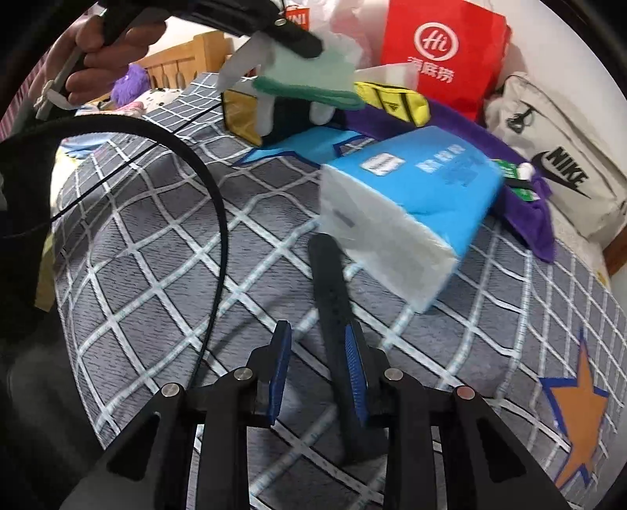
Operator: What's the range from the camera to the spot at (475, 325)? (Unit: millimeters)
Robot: 132
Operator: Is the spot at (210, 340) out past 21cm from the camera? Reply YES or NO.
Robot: NO
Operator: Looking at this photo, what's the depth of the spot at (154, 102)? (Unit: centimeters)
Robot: 83.1
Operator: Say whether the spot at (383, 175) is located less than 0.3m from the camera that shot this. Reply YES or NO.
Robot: YES
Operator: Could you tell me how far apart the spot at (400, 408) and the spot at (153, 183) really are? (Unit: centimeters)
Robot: 23.9
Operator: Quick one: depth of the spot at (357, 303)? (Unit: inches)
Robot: 5.5
